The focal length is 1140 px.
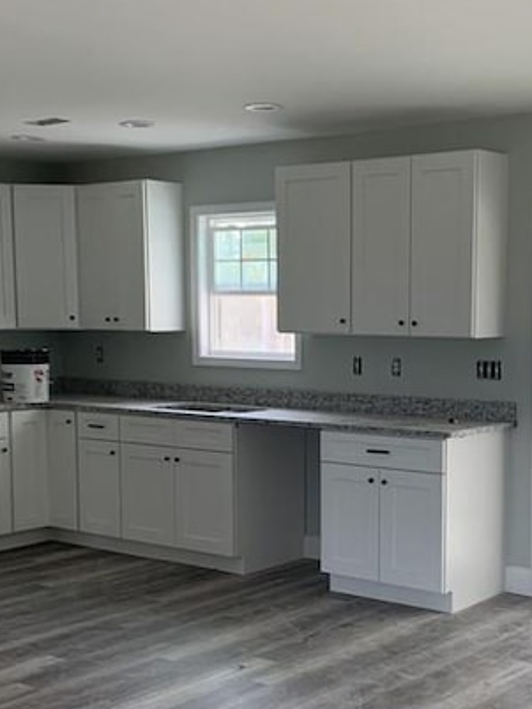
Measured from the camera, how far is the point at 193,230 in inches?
295

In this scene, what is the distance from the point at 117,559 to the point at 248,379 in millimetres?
1380

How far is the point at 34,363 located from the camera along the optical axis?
752 cm

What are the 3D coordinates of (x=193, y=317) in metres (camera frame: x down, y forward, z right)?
(-0.24, 7.53, -0.47)

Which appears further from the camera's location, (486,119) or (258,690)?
(486,119)

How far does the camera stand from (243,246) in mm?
7306

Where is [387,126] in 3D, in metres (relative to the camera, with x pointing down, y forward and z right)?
(-1.24, 6.28, 0.67)

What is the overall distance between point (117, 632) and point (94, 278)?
290cm

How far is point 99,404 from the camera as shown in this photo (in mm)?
7362

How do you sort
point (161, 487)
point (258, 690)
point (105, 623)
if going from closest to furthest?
point (258, 690)
point (105, 623)
point (161, 487)

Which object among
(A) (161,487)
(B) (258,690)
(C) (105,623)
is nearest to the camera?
(B) (258,690)

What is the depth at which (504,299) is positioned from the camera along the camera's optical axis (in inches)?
232

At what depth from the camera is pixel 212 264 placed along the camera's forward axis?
751 cm

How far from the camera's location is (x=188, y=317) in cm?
756

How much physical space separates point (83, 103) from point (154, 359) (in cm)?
243

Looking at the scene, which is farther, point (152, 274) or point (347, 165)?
point (152, 274)

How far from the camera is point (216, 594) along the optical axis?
6127mm

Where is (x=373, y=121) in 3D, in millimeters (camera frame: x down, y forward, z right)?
(-1236, 6125, 578)

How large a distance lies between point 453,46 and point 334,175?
1.90 metres

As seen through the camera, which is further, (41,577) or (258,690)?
(41,577)

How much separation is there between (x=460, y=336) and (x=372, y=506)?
3.22ft

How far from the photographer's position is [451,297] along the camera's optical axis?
18.9 ft

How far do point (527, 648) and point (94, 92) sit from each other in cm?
322
